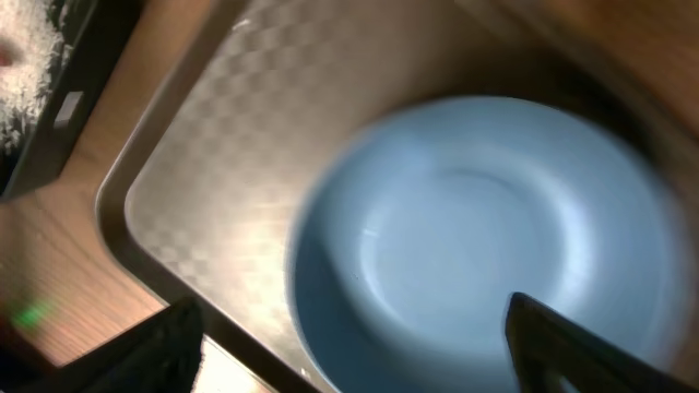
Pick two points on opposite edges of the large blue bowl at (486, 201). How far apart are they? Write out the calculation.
Physical span ≈ 24.2 cm
Edge pixels: (291, 245), (682, 243)
Span in the image = √((682 - 291)² + (245 - 243)²) = 391 px
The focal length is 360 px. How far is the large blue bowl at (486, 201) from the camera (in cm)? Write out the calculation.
Distance from the camera = focal length · physical span / span in the image = 360 · 24.2 / 391 = 22.3 cm
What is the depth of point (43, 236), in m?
0.27
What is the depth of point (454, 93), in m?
0.21
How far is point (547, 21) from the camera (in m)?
0.20
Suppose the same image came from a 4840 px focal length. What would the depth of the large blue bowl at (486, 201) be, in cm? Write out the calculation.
Distance from the camera = focal length · physical span / span in the image = 4840 · 24.2 / 391 = 299.6 cm
